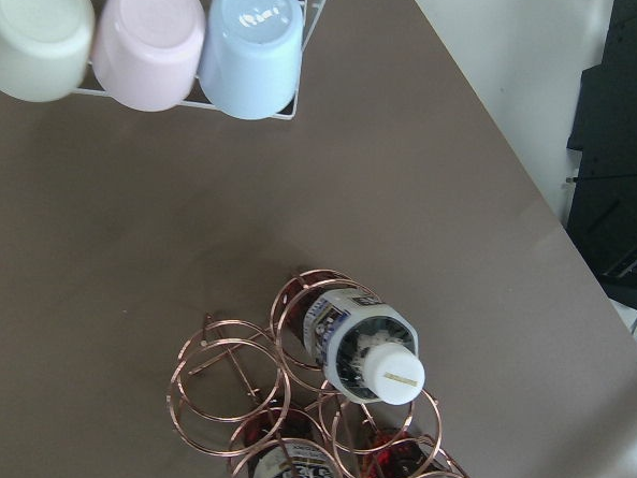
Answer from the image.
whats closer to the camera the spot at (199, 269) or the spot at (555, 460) the spot at (199, 269)
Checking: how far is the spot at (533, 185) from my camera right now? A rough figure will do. ~55 cm
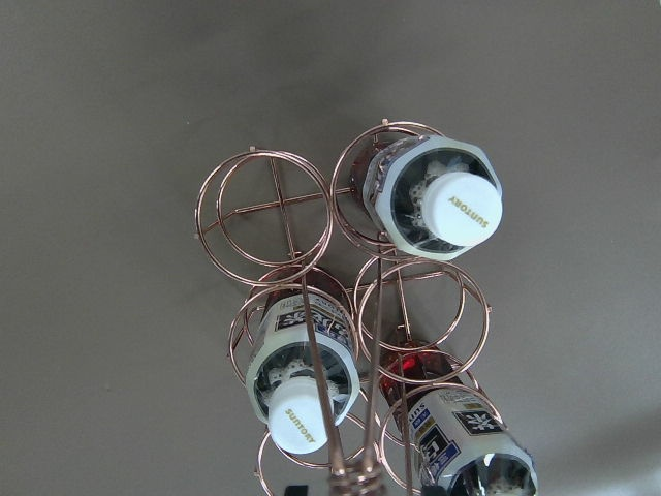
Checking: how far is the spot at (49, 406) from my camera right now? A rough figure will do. ~45 cm
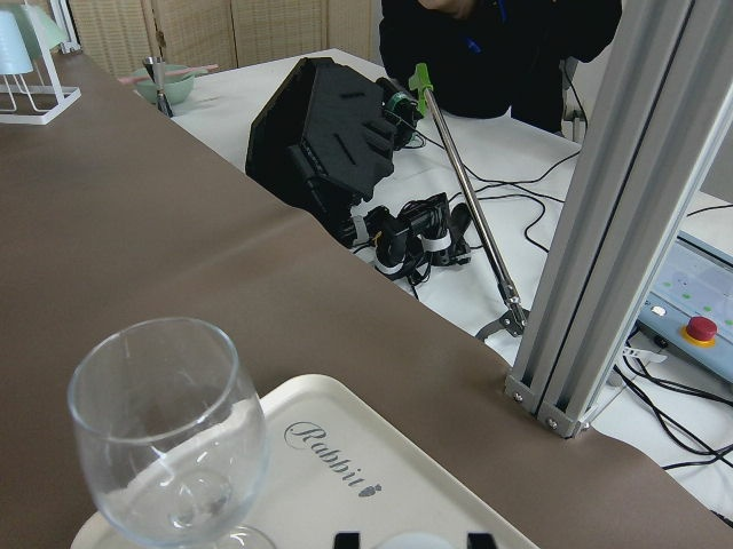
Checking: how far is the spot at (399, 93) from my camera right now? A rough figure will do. ~100 cm
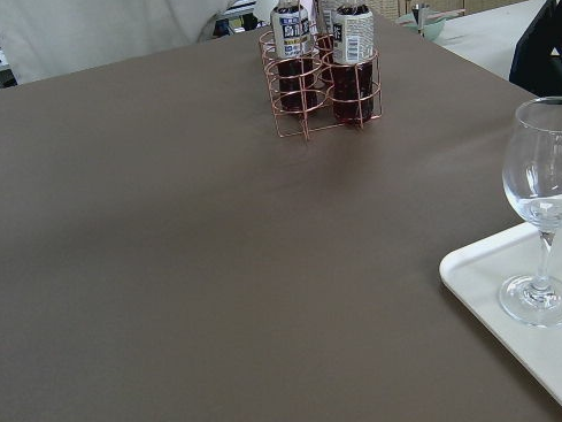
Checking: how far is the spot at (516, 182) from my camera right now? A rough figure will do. ~41 cm
